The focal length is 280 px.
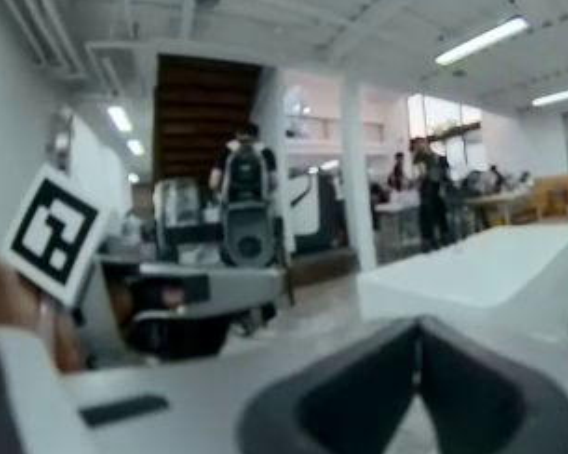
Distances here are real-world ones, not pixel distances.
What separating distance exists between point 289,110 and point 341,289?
2880mm

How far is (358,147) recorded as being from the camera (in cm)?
339.9

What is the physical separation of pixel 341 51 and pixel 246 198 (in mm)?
2012

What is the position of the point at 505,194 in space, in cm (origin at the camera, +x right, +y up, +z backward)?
(320.2, 41.1, -321.1)

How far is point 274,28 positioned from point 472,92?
3759 mm

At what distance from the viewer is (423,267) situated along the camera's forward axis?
1263mm

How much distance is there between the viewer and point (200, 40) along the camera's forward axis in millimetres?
2997

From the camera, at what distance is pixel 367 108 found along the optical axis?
4.479 m

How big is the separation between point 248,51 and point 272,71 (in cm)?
51.3

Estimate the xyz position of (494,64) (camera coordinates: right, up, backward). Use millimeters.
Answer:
(2939, 2484, -2882)

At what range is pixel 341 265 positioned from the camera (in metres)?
3.563

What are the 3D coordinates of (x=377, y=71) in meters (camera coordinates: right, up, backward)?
(1.183, 2.250, -3.514)

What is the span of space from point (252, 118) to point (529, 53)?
4.257m

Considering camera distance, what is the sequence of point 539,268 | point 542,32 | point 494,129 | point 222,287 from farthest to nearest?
point 494,129, point 542,32, point 539,268, point 222,287

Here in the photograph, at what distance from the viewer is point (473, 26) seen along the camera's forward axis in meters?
2.180

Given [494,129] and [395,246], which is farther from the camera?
[494,129]

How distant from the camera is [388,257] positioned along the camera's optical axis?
3612 millimetres

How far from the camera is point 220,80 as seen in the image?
12.103ft

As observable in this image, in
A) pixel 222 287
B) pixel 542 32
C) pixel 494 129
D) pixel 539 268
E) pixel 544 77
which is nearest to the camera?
pixel 222 287

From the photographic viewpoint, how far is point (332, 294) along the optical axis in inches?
114.82

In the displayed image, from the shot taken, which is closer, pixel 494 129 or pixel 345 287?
pixel 345 287

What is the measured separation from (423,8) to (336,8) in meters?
0.926
